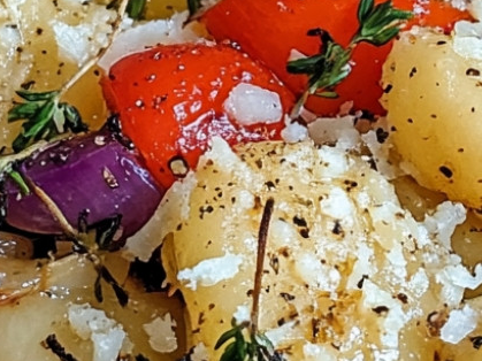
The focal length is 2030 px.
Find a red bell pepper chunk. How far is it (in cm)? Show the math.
Location: (316, 9)
Opposite edges: (204, 14), (464, 18)
Size in the image = √((464 − 204)² + (18 − 14)²) = 260 px
Real size ≈ 2.7 cm
Distance = focal length × real size / size in the image = 2030 × 2.7 / 260 = 21.1 cm
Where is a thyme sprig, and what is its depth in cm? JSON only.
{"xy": [250, 342], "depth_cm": 19.0}
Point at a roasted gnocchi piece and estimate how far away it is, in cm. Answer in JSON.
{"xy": [307, 293], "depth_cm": 19.6}
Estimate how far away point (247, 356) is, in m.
0.189
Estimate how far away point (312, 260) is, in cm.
19.6
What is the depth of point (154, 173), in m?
0.206
